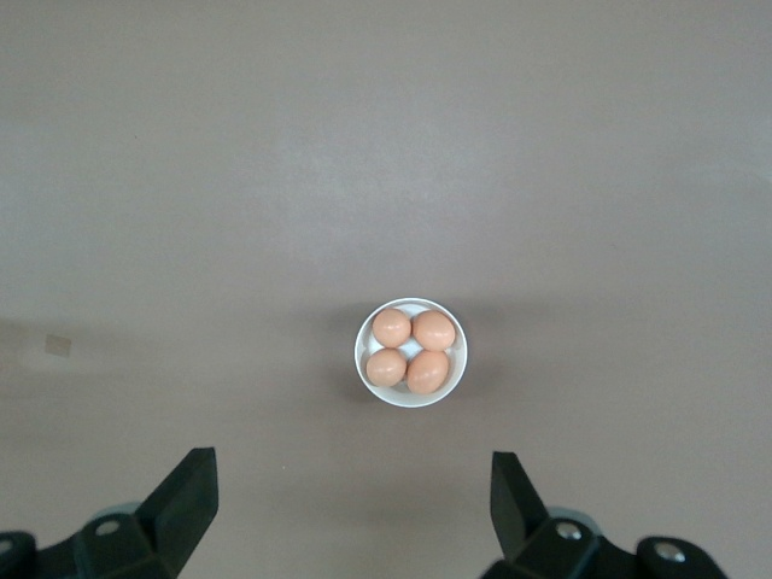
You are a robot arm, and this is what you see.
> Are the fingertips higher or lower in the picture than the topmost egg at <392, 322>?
lower
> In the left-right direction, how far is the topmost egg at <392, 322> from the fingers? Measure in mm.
right 18
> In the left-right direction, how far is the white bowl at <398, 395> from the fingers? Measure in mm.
right 25
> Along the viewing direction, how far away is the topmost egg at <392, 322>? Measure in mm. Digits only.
491
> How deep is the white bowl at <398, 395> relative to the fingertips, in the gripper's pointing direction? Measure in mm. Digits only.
344
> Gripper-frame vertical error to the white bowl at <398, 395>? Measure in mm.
down 95
